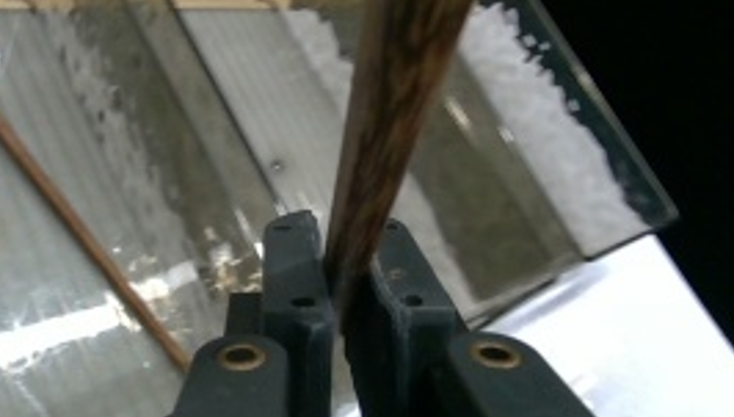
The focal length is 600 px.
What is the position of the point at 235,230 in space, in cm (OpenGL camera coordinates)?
(-5.2, -0.9, -22.9)

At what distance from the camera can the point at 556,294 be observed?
0.463 metres

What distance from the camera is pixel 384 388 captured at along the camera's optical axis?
0.082 m

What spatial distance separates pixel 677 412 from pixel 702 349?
0.299 ft

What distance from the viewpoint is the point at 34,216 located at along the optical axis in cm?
24.6

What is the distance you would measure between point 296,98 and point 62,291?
0.203 m

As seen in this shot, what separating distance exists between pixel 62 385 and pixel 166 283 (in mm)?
65

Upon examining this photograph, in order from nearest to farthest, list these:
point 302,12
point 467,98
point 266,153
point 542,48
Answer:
point 266,153
point 467,98
point 302,12
point 542,48

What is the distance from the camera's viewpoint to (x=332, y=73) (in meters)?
0.420

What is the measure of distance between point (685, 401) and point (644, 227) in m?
0.146

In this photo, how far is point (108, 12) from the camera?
0.253 metres

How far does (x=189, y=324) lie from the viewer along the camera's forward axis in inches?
10.49

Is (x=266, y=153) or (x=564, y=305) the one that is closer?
(x=266, y=153)

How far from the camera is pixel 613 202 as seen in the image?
1.594 feet

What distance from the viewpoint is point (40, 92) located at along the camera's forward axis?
27.6 centimetres

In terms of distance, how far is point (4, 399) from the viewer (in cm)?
20.7

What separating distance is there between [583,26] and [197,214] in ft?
2.863

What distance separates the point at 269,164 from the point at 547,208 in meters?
0.163

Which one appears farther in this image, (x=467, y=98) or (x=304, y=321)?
(x=467, y=98)

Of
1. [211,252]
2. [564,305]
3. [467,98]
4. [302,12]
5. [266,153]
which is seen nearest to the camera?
[211,252]

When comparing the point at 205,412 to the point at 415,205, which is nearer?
the point at 205,412

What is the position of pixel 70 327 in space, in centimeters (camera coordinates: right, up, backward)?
(-12.4, -5.0, -23.4)

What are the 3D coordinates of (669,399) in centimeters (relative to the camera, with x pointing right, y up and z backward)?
(22.6, -14.5, -48.6)
